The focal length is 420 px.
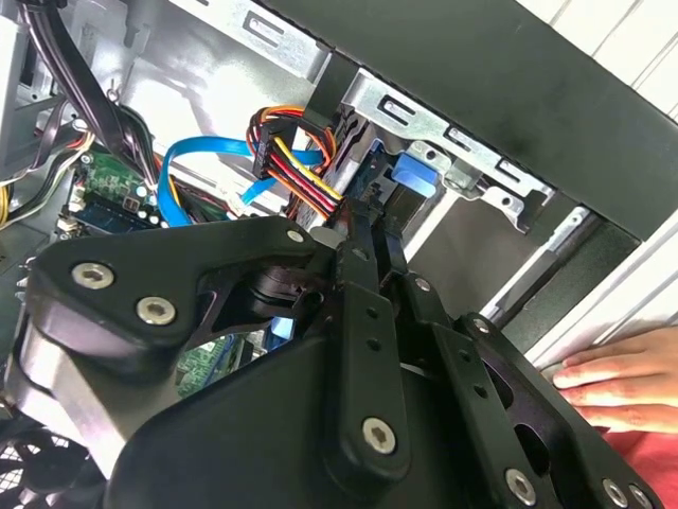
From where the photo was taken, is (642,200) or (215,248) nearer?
(215,248)

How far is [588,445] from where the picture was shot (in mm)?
85

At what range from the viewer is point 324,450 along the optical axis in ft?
0.21

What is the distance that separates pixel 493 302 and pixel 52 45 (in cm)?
20.2

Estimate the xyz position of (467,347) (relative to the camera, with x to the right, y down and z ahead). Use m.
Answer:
(0.030, 0.022, 0.096)

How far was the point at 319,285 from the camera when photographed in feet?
0.37

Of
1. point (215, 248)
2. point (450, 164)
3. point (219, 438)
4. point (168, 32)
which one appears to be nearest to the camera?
point (219, 438)

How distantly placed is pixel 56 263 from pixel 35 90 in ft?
0.93

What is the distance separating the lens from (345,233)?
13.5 centimetres

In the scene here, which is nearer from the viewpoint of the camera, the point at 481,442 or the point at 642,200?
the point at 481,442

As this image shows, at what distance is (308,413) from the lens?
0.07m

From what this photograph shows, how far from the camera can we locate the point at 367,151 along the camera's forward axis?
16.5cm

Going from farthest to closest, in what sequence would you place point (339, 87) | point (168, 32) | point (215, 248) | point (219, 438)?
point (168, 32), point (339, 87), point (215, 248), point (219, 438)

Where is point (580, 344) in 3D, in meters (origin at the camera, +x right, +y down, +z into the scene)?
(0.240, 0.090, 0.412)

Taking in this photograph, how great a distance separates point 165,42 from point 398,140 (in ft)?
0.68

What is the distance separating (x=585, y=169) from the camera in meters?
0.14

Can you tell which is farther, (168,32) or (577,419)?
(168,32)

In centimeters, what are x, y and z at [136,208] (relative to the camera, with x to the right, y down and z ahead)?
(-14.9, -3.3, 31.0)

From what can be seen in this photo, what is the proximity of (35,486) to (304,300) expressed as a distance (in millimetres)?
346

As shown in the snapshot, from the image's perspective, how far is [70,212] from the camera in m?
0.30

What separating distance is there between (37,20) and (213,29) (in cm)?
13.8

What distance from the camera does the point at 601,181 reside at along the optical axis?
5.58 inches

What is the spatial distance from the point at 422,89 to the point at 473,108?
1.7 cm
